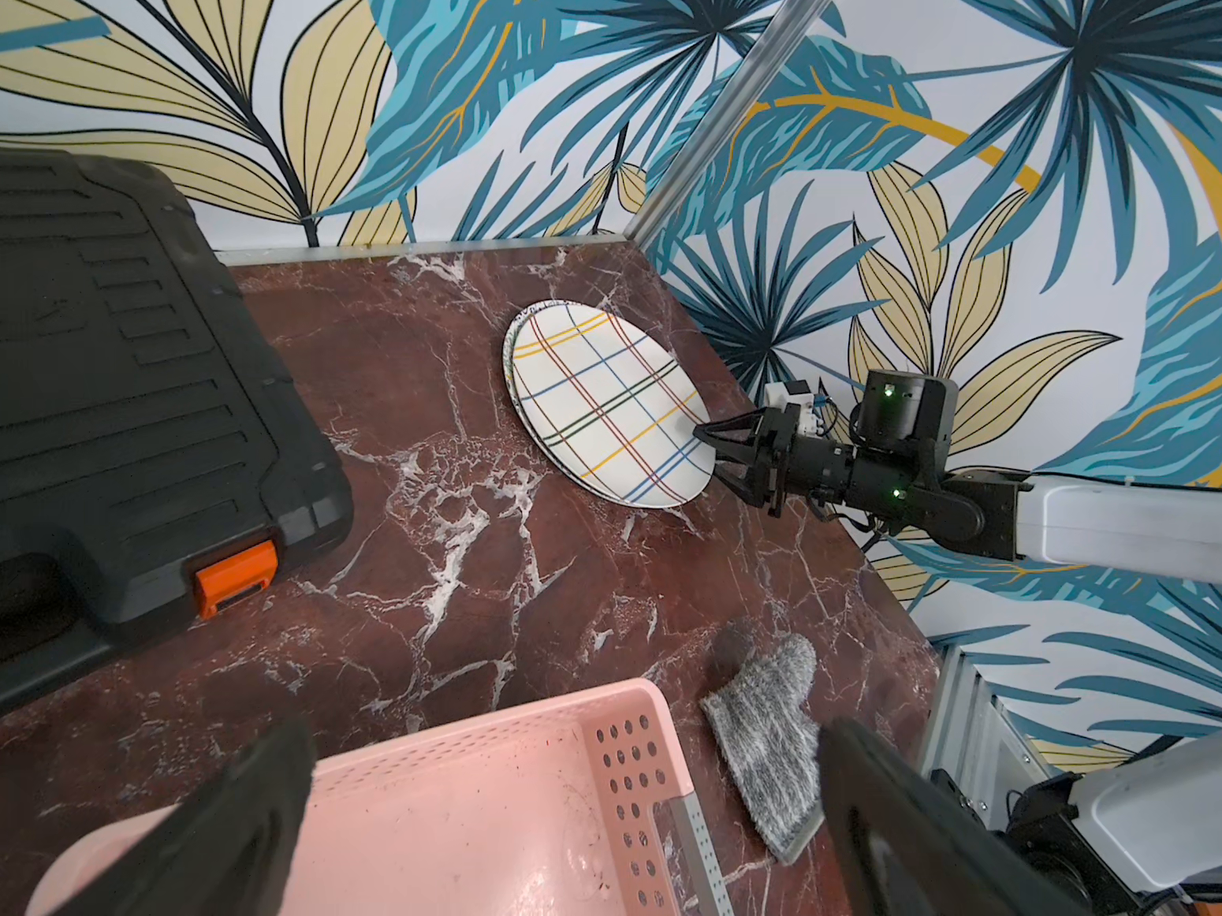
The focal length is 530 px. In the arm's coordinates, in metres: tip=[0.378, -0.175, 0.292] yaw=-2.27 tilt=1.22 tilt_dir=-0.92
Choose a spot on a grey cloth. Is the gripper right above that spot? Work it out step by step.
Grey cloth: at (765, 733)
Spot straight below the gripper: (294, 850)
Gap right in the picture ≈ 0.334 m
Gap up in the picture ≈ 0.081 m
Picture right, in the arm's axes = (cos(yaw), sin(yaw)) = (cos(-2.27), sin(-2.27)) = (-0.644, -0.765)
Picture up, in the arm's axes = (-sin(yaw), cos(yaw)) = (0.765, -0.644)
Move = gap right × picture right + gap up × picture up = 0.334 × (-0.644, -0.765) + 0.081 × (0.765, -0.644) = (-0.153, -0.308) m
New position = tip + move = (0.378, -0.175) + (-0.153, -0.308) = (0.225, -0.483) m
Length of the move = √((-0.153)² + (-0.308)²) = 0.344 m
Lined up (within 0.02 m)? 0.344 ≥ 0.02, so no
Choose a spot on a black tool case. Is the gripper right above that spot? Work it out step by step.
Black tool case: at (61, 431)
Spot straight below the gripper: (294, 850)
Gap right in the picture ≈ -0.160 m
Gap up in the picture ≈ 0.139 m
Picture right, in the arm's axes = (cos(yaw), sin(yaw)) = (cos(-2.27), sin(-2.27)) = (-0.644, -0.765)
Picture up, in the arm's axes = (-sin(yaw), cos(yaw)) = (0.765, -0.644)
Move = gap right × picture right + gap up × picture up = -0.160 × (-0.644, -0.765) + 0.139 × (0.765, -0.644) = (0.209, 0.033) m
New position = tip + move = (0.378, -0.175) + (0.209, 0.033) = (0.587, -0.142) m
Length of the move = √(0.209² + 0.033²) = 0.212 m
Lined up (within 0.02 m)? 0.212 ≥ 0.02, so no
